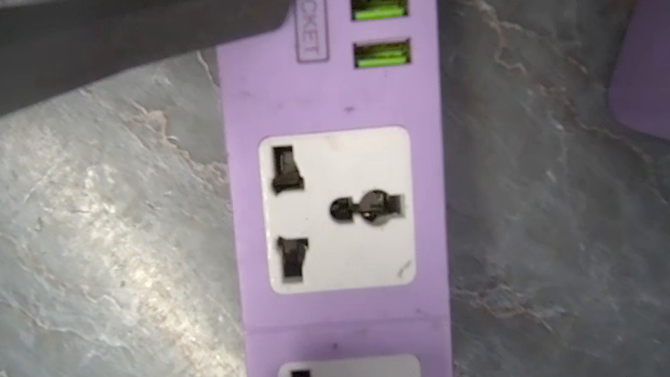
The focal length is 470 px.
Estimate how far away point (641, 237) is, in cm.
13.6
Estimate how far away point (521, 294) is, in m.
0.139
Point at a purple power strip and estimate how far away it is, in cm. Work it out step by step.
Position in the image: (296, 89)
Opposite edges: (229, 173), (442, 163)
Apparent size = √((442 − 229)² + (173 − 163)²) = 213 px
True size ≈ 4.8 cm
Depth = focal length × true size / apparent size = 470 × 4.8 / 213 = 10.6 cm
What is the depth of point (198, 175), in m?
0.137
